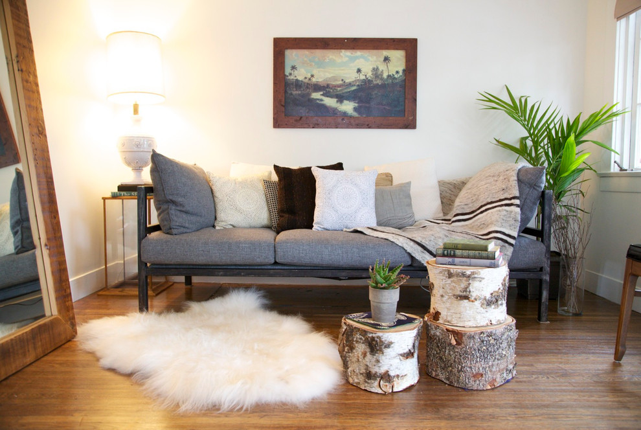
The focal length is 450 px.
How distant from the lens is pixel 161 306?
2.80 m

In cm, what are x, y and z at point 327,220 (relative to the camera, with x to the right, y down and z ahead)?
(5, 3, 279)

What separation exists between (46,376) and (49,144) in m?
1.56

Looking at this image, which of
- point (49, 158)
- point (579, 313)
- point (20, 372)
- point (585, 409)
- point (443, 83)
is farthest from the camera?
point (443, 83)

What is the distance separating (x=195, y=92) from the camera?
3514mm

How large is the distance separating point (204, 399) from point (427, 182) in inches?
84.1

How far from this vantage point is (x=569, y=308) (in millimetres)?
2682

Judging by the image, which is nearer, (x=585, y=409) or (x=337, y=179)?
(x=585, y=409)

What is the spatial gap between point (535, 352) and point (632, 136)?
1.85 meters

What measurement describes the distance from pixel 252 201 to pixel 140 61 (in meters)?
1.31

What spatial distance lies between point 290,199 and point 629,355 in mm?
1975

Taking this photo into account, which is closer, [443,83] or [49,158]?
[49,158]

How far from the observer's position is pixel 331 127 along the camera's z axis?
11.5ft

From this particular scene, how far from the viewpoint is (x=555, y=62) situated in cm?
343

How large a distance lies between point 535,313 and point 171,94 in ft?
9.94

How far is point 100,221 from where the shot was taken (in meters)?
3.32

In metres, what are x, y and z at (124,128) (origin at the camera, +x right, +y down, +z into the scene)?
(-1.55, -0.68, 3.54)

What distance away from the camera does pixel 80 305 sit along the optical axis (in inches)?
110

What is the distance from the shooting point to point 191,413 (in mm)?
1495

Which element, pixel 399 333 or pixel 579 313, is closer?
pixel 399 333

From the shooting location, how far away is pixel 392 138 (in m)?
3.50

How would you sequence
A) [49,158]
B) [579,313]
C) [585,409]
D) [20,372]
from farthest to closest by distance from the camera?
[579,313]
[49,158]
[20,372]
[585,409]

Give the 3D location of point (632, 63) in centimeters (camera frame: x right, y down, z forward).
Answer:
(210, -102, 301)
